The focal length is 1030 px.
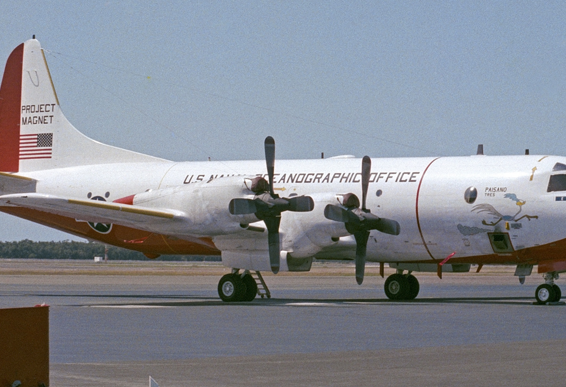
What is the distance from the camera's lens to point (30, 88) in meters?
43.1

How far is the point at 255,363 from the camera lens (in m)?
16.2

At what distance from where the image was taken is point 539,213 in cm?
3160

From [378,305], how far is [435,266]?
3.51 metres

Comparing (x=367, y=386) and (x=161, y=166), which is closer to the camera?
(x=367, y=386)

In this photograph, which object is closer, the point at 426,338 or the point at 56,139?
the point at 426,338

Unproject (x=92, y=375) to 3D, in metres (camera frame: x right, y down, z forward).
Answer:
(-2.70, 2.58, 14.59)

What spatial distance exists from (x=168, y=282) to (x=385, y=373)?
4228 centimetres

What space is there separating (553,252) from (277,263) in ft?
28.1

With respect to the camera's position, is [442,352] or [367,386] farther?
[442,352]

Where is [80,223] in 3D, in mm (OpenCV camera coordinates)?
(-7736, 1148, 39218)

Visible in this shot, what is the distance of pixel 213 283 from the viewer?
56.3 m

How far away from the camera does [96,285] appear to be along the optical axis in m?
49.6

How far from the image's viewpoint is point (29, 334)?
1075 centimetres

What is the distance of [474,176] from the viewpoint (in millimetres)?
32757

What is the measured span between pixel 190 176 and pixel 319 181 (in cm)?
516

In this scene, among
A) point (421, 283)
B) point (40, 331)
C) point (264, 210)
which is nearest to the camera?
point (40, 331)

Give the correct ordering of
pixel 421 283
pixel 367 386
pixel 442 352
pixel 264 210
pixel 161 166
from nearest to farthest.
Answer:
pixel 367 386 < pixel 442 352 < pixel 264 210 < pixel 161 166 < pixel 421 283

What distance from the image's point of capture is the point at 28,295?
3775 centimetres

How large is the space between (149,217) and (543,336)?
15654 mm

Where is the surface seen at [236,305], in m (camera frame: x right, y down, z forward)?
(-1.48, 3.56, 32.89)

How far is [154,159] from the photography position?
40.3 m

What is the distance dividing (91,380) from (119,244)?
24.7 m
